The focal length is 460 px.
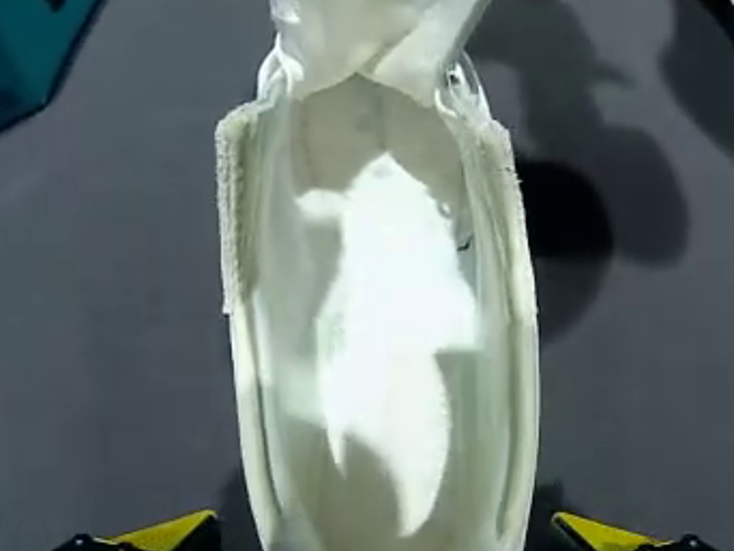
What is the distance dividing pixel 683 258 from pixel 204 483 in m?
0.271

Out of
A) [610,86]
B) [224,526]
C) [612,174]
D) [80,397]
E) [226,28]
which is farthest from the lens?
[226,28]

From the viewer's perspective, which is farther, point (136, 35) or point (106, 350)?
point (136, 35)

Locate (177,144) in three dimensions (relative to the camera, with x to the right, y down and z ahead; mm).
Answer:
(-112, -81, 248)

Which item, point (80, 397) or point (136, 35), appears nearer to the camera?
point (80, 397)

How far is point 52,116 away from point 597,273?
15.08 inches

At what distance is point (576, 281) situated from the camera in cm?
20.5

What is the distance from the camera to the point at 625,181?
22.8 cm

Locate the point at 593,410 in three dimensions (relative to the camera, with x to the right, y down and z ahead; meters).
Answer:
(0.102, 0.058, 0.181)

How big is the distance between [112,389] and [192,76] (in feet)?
0.669

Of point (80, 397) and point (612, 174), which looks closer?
point (80, 397)

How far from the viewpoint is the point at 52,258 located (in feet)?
0.738

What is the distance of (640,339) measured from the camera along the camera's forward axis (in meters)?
0.192

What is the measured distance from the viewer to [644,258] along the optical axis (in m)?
0.209

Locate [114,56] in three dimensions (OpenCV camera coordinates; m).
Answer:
(-0.200, -0.183, 0.292)

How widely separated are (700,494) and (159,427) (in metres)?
0.266

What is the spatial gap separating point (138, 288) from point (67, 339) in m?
0.051

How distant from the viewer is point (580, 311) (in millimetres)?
199

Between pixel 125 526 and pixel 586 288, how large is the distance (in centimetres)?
25.1

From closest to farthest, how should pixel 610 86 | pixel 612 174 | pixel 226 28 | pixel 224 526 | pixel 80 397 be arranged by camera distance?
1. pixel 224 526
2. pixel 80 397
3. pixel 612 174
4. pixel 610 86
5. pixel 226 28

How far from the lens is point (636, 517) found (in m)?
0.160

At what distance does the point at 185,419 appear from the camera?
18.7 cm

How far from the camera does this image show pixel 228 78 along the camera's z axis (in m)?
0.267
